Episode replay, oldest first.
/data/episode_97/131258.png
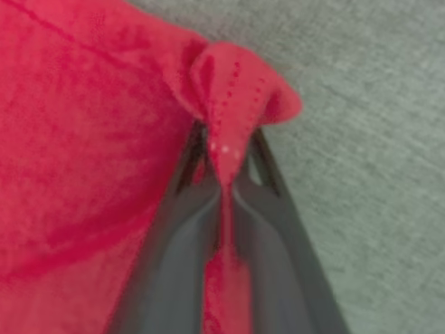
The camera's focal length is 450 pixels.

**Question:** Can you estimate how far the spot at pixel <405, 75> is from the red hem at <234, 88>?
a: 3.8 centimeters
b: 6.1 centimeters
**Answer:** a

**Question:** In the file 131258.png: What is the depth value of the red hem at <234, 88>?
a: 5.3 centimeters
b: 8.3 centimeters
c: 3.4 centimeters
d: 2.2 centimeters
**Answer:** b

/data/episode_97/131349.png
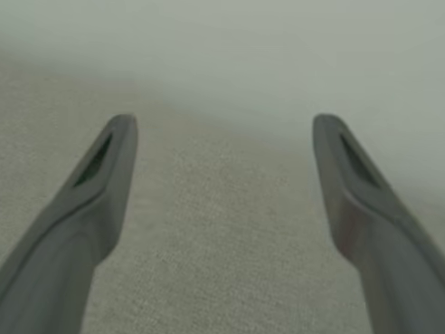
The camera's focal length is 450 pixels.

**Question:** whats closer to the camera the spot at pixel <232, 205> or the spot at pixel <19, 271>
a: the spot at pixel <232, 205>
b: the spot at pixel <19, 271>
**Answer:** b

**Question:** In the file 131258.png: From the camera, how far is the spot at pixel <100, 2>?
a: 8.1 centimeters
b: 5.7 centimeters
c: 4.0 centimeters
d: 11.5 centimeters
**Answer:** a

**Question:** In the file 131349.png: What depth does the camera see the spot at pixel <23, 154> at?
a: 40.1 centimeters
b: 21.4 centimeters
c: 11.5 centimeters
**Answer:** a

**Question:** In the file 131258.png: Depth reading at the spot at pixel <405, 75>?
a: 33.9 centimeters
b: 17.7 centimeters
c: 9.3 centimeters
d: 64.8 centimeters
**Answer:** c

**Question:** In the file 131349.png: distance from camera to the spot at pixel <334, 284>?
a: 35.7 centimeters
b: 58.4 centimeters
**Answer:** a

